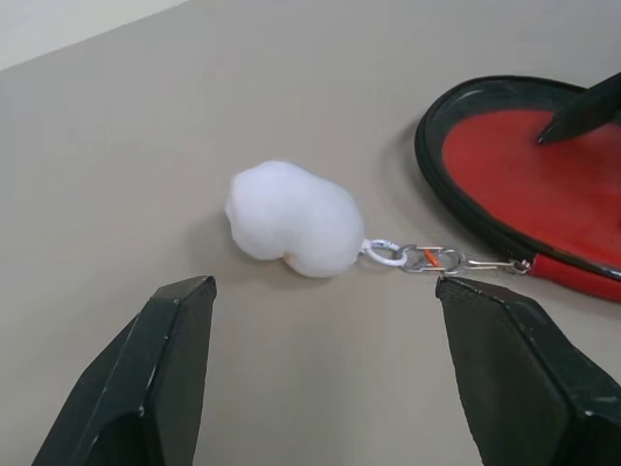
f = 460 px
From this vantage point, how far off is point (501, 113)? Its depth is about 31.0 centimetres.
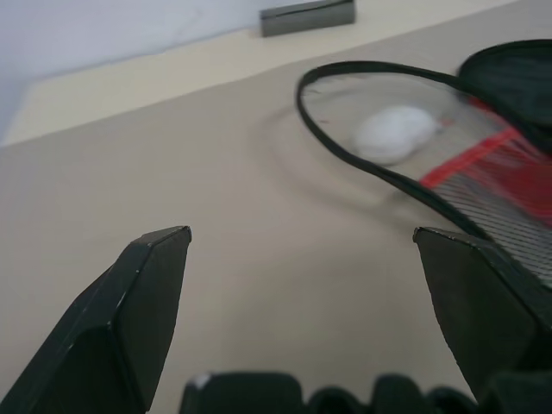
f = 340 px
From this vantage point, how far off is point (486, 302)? Its depth is about 7.1 centimetres.
